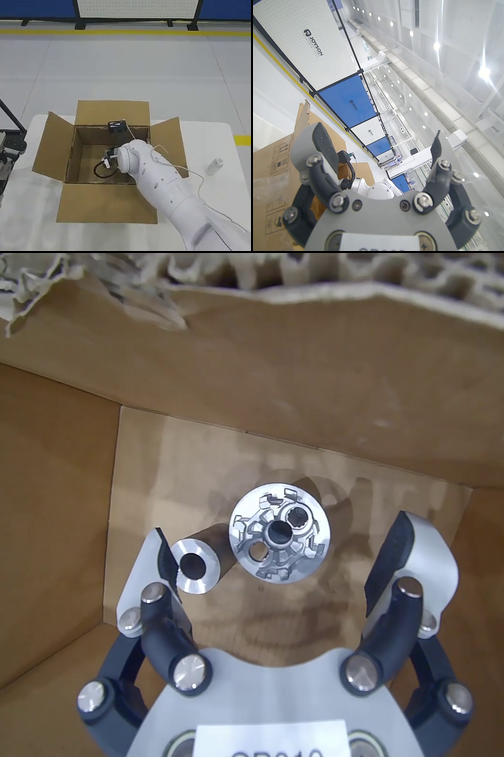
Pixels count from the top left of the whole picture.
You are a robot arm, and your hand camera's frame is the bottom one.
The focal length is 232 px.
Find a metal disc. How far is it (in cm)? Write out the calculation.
Pixel: (256, 539)
Edge pixels: (243, 497), (315, 569)
Size in pixels = sqrt((315 - 243)^2 + (569 - 497)^2) = 102 px
Physical size: about 5.5 cm
Distance from the camera = focal length * physical size / size in pixels = 232 * 5.5 / 102 = 12.5 cm
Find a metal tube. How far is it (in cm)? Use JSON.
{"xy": [196, 566], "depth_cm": 14.9}
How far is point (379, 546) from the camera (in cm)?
17.5
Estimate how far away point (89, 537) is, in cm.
19.2
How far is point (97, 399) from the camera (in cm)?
16.5
